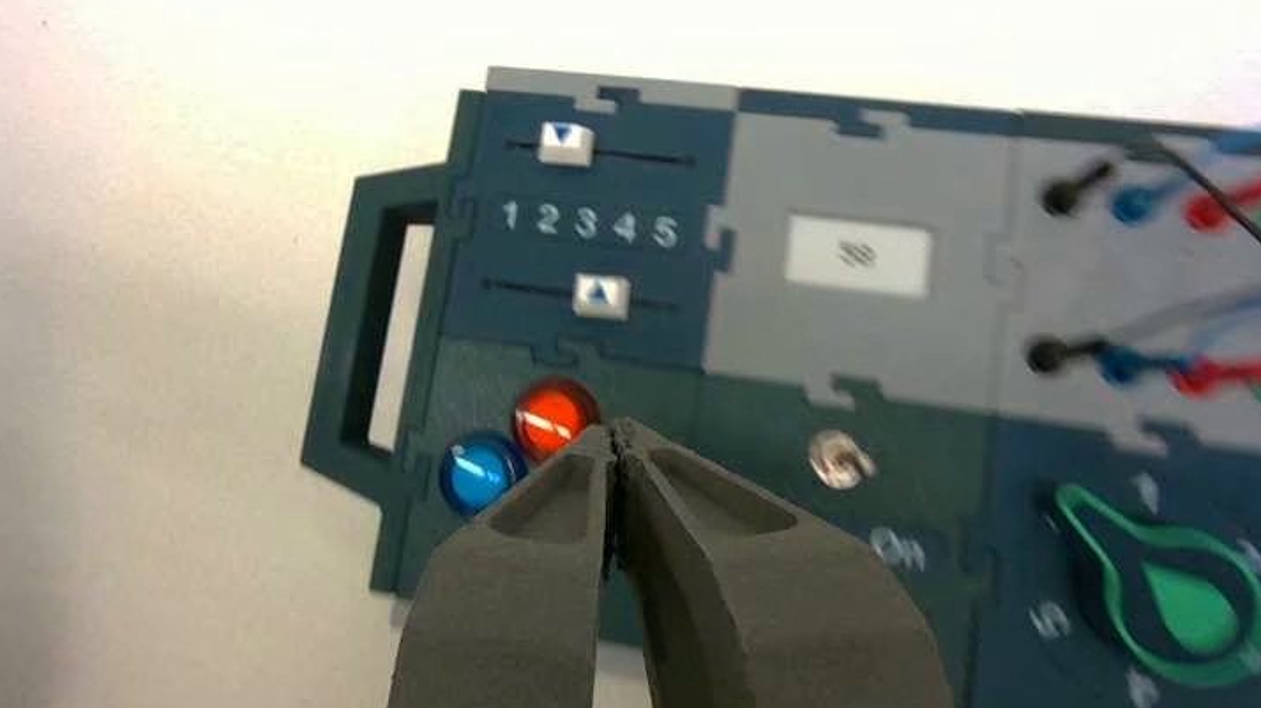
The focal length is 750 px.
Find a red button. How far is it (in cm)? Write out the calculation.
Location: (553, 415)
Edges: (514, 440), (586, 388)
Span in pixels = √((586 − 514)² + (440 − 388)²) = 89 px
Real span ≈ 3.2 cm
Distance = focal length × real span / span in pixels = 750 × 3.2 / 89 = 27.0 cm
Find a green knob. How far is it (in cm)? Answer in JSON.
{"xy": [1173, 590], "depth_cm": 22.1}
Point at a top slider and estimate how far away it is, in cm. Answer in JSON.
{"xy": [564, 145], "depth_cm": 28.2}
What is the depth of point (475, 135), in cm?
30.4
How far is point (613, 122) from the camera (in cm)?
29.5
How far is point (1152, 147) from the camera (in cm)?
26.4
